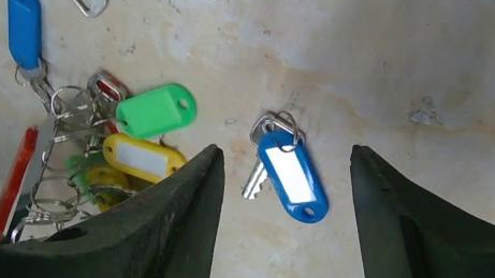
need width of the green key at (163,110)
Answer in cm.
roughly 2.1 cm

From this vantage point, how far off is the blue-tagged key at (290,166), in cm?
roughly 18.6 cm

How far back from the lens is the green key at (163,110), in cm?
roughly 20.3 cm

